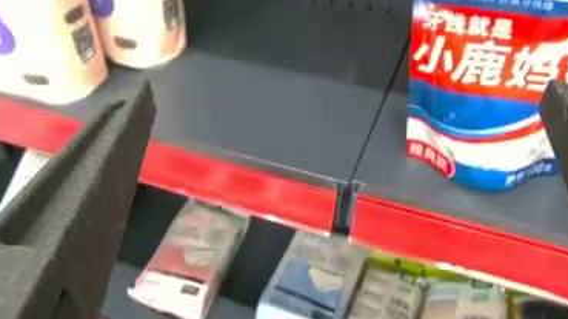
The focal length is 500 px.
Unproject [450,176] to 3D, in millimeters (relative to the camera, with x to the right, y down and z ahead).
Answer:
(129, 13, 404)

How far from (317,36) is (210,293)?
1.393ft

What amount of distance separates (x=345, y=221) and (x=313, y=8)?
32.7cm

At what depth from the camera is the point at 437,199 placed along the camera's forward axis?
0.391m

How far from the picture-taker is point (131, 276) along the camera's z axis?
82.0 cm

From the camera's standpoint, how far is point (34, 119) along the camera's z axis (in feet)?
1.639

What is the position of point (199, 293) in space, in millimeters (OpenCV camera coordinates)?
(-127, 195, 779)

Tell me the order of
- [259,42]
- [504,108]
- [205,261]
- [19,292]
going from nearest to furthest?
[19,292] < [504,108] < [259,42] < [205,261]

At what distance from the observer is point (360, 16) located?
62.8 cm

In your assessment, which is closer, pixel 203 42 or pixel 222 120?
pixel 222 120

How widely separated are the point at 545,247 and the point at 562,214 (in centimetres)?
3.3

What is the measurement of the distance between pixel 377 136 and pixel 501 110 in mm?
120

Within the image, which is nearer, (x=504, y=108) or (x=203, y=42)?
(x=504, y=108)

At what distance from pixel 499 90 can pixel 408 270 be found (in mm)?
524

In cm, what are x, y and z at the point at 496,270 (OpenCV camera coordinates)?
(15.3, 8.0, 37.7)

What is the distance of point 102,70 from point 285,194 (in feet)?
0.785

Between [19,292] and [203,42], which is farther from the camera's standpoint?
[203,42]

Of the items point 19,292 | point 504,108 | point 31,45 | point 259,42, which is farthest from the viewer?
point 259,42

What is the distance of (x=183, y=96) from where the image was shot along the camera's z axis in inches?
19.88

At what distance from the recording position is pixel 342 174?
16.47 inches

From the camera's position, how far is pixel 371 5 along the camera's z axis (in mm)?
621

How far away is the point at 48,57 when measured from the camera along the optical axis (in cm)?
46.5

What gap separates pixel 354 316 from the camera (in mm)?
748
